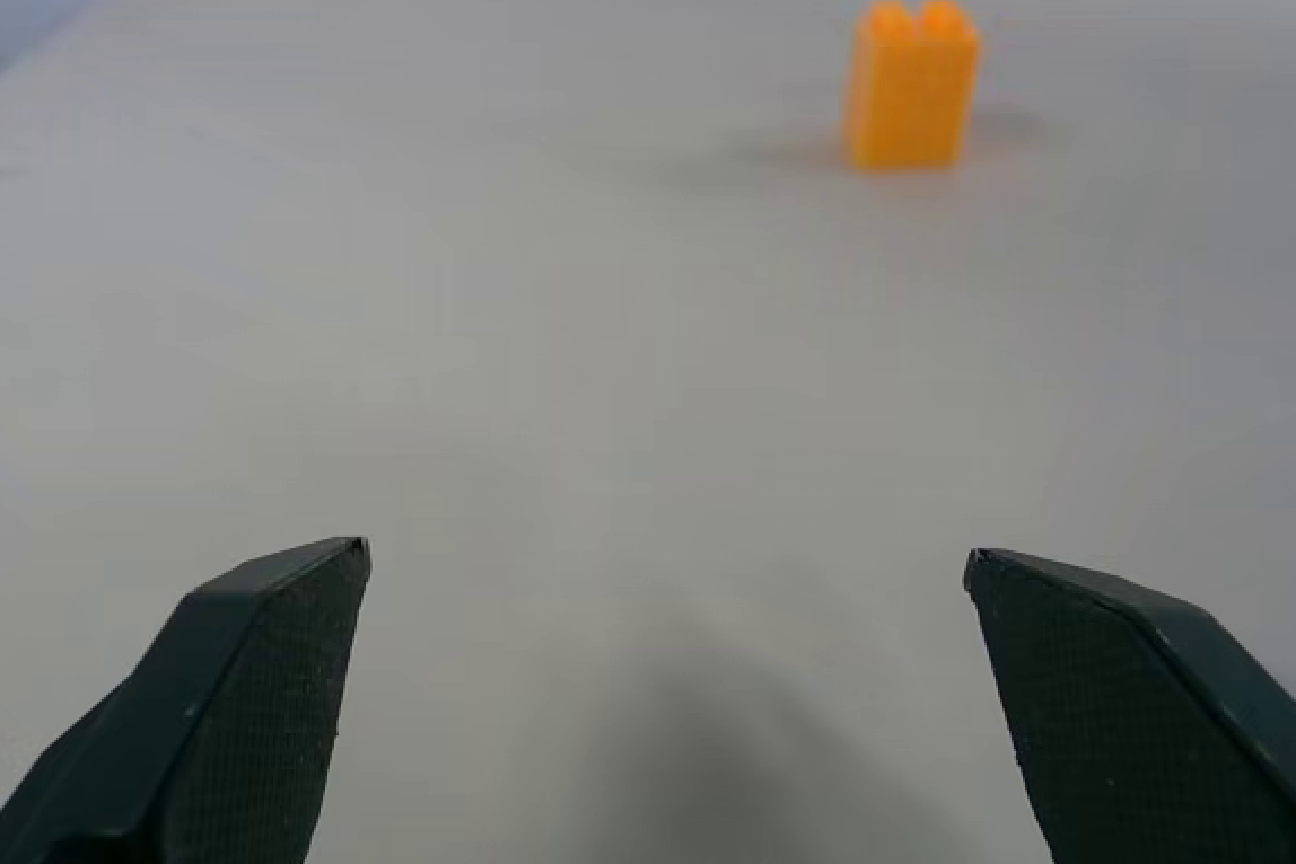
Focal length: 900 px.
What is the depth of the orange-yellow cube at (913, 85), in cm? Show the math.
True span ≈ 3.7 cm
Endpoints: (847, 79), (971, 91)
Span in the image = √((971 − 847)² + (91 − 79)²) = 125 px
Depth = focal length × true span ÷ span in the image = 900 × 3.7 ÷ 125 = 26.6 cm
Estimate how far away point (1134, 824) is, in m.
0.072
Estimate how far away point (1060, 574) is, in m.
0.089
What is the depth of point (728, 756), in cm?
12.6
